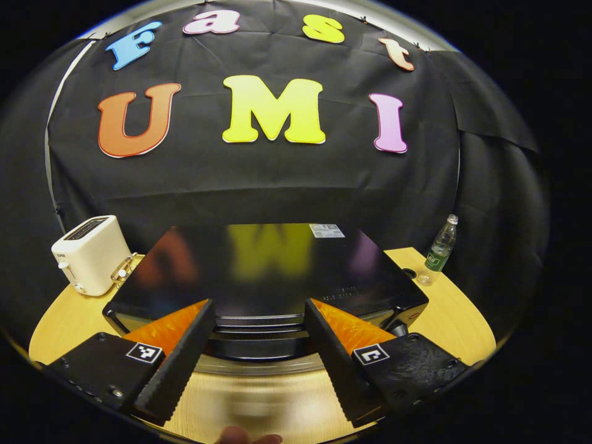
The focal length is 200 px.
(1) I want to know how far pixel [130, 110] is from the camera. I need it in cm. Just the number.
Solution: 36.4
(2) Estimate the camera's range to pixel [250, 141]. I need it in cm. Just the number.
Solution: 55.1
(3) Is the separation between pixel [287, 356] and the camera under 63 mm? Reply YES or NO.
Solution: NO.
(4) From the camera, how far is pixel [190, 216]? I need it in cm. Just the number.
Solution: 54.6
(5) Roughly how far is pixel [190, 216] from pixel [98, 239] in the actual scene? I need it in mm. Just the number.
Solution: 303
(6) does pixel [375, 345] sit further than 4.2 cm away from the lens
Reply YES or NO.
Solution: YES.
